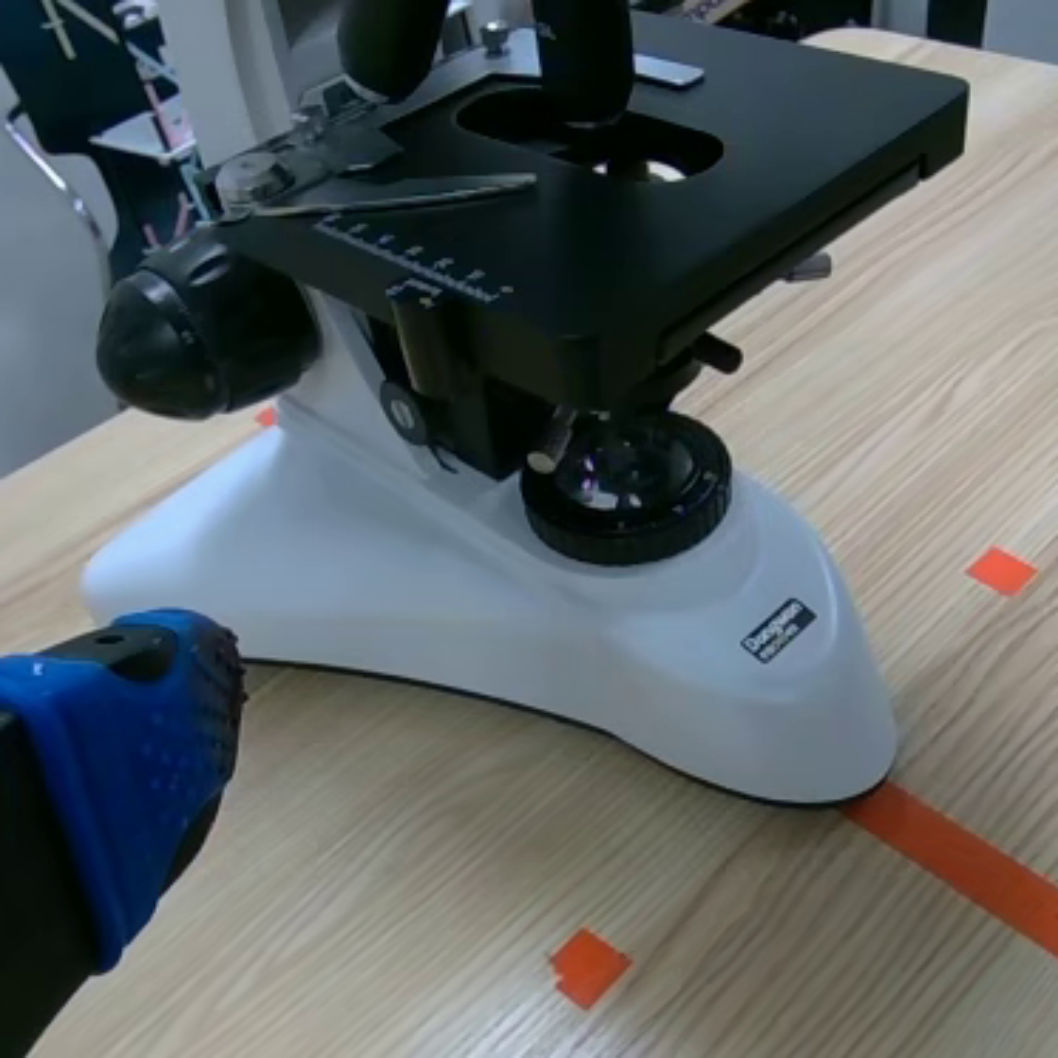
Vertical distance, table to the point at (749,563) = 65 millimetres
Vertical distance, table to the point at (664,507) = 86 millimetres
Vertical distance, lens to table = 297 millimetres
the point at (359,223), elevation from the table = 185 millimetres
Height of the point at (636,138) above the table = 179 millimetres
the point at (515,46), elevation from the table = 188 millimetres
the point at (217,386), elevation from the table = 117 millimetres
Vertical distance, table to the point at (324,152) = 187 millimetres
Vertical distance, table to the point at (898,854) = 0 millimetres
